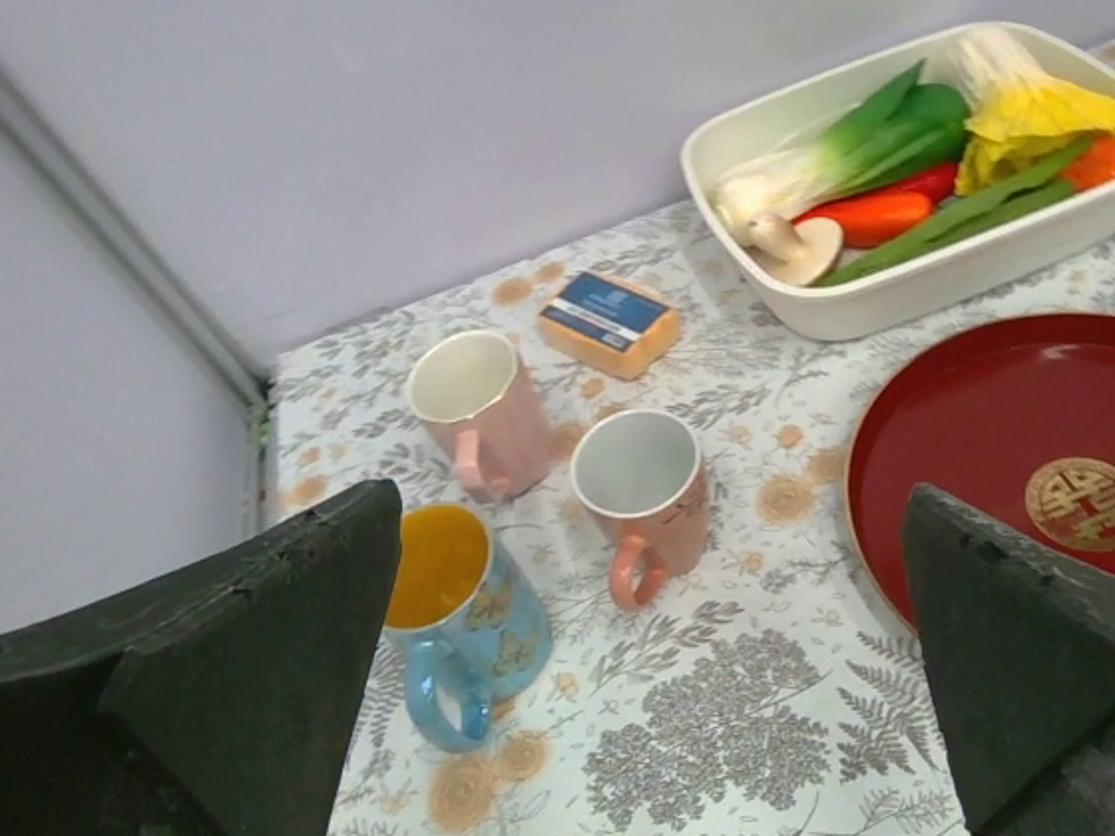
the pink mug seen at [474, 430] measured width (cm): 7.5
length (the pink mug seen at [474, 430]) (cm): 12.3
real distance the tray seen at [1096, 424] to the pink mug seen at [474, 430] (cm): 42.1
